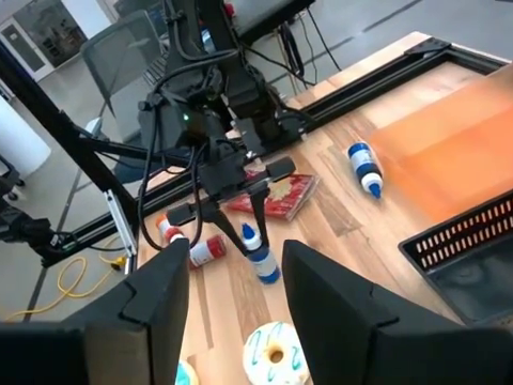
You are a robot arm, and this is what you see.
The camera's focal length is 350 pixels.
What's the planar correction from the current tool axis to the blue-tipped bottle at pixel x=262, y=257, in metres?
The sideways and vertical offset from the gripper's axis to the blue-tipped bottle at pixel x=262, y=257 is 0.067 m right and 0.192 m down.

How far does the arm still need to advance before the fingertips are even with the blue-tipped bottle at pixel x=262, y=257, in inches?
About 12.6 in, forward only.

